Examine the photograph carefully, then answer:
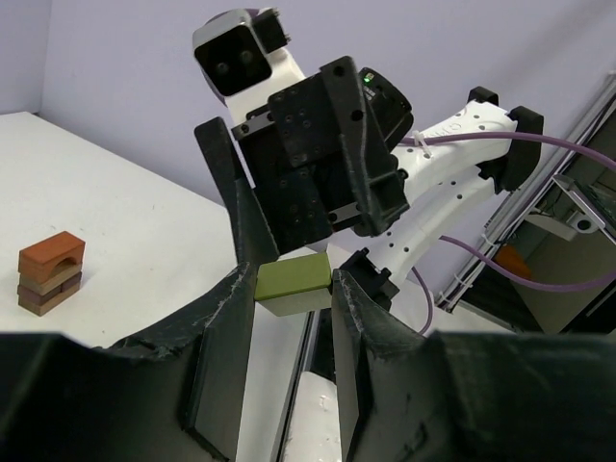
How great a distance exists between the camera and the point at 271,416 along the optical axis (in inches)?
17.57

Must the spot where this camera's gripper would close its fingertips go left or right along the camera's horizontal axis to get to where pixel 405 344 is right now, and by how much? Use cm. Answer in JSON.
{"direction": "right", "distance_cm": 2.5}

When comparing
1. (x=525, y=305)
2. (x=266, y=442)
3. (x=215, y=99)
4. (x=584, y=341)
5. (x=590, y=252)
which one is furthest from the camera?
(x=525, y=305)

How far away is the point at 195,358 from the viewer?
0.072 m

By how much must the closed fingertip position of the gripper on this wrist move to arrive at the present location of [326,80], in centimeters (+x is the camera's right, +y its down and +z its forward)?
(1.7, -11.0, 7.9)

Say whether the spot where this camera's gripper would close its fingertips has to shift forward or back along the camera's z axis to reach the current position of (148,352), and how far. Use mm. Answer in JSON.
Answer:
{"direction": "back", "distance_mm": 85}

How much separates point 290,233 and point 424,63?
22.64 inches

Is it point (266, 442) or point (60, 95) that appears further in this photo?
point (60, 95)

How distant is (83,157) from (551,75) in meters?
0.889

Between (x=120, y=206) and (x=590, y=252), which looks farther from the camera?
(x=590, y=252)

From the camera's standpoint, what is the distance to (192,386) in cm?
7.1

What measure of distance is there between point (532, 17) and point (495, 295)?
3.158 m

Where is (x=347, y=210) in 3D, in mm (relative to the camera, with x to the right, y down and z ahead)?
(27, -16, 256)

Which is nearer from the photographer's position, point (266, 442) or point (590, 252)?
point (266, 442)

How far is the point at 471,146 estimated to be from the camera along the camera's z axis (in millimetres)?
430

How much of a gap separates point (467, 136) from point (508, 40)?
36.9 cm

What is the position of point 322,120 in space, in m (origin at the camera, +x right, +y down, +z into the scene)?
(0.010, -0.073, 0.243)

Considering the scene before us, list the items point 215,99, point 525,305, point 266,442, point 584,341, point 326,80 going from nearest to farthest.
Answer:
1. point 584,341
2. point 326,80
3. point 266,442
4. point 215,99
5. point 525,305

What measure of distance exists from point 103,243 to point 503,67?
73.6 cm

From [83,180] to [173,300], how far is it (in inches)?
12.71

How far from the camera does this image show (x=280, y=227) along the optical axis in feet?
0.849

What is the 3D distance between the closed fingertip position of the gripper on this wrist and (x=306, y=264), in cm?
0.7

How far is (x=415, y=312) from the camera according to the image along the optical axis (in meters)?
0.790

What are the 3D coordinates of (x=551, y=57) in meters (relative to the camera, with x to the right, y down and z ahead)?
(0.425, -0.310, 0.653)

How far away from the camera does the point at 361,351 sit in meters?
0.069

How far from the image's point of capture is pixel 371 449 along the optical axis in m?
0.070

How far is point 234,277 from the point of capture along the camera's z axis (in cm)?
13.0
